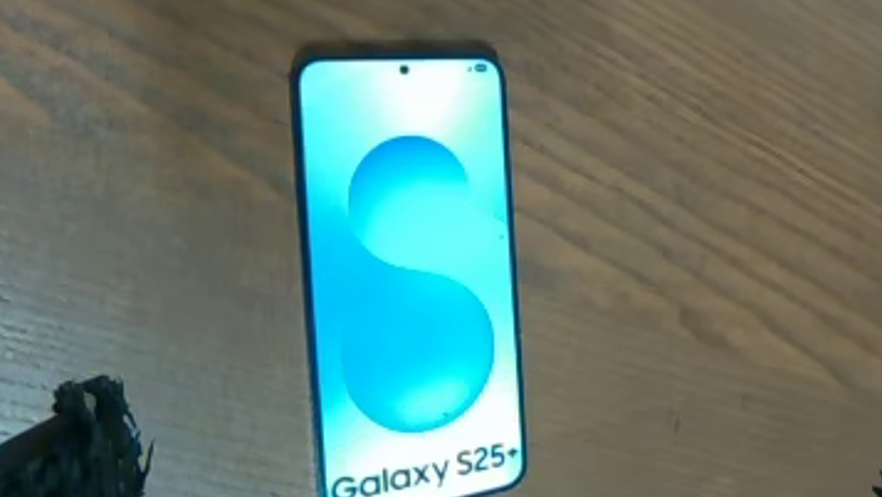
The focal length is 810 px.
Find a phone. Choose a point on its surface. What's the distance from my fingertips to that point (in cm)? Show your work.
Where the fingertips would meet: pixel (502, 460), depth ≈ 9.5 cm
Phone: pixel (401, 117), depth ≈ 27.3 cm
Ahead = object depth - fingertip depth = 27.3 - 9.5 = 17.8 cm
Right of the fingertips ≈ -3.6 cm
Down from the fingertips ≈ -5.4 cm
Distance = √(ahead² + right² + down²) = √(17.8² + (-3.6)² + (-5.4)²) = 18.9 cm
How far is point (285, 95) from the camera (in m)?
0.27
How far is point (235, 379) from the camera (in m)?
0.26
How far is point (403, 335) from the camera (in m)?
0.27
